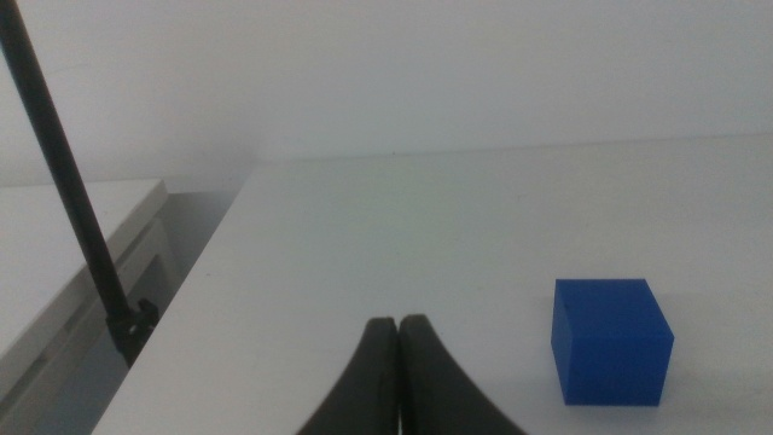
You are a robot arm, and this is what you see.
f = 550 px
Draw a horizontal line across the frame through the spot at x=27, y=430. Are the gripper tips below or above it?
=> above
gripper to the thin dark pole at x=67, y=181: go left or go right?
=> left
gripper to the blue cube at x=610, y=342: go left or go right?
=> right
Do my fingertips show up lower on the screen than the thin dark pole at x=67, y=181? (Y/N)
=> Y
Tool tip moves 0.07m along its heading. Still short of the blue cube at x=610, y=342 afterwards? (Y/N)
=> Y
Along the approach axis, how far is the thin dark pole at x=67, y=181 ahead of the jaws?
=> 28.7cm
